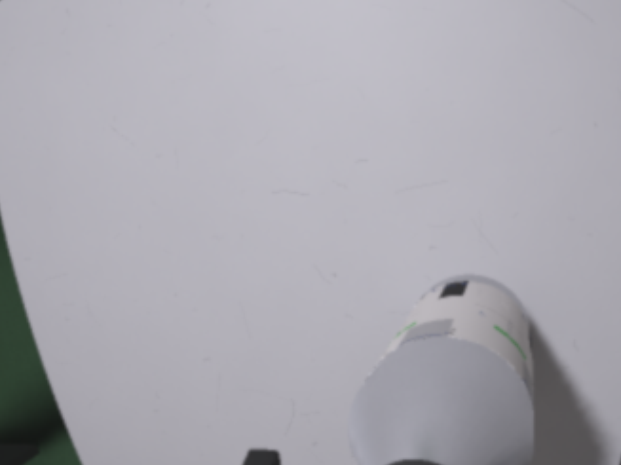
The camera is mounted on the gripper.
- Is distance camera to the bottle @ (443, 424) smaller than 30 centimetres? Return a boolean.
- True
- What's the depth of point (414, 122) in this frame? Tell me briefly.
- Looks like 26.3 centimetres.
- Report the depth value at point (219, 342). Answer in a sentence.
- It's about 32.3 centimetres away.
